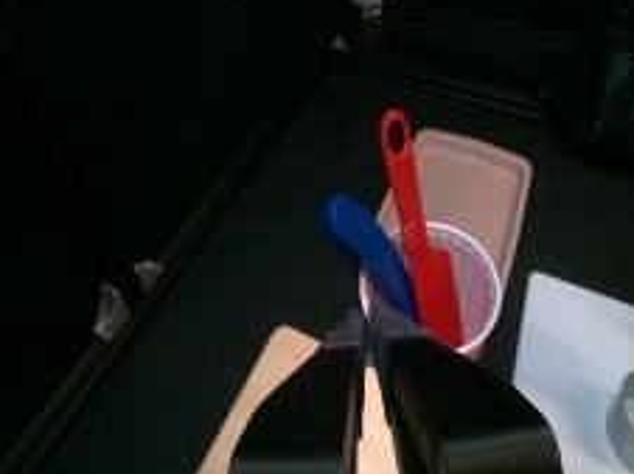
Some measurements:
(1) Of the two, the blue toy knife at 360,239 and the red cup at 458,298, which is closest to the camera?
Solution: the blue toy knife
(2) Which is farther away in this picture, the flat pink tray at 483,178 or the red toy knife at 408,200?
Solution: the flat pink tray
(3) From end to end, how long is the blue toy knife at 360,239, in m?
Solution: 0.091 m
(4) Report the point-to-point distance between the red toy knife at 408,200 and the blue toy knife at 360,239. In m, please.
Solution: 0.047 m
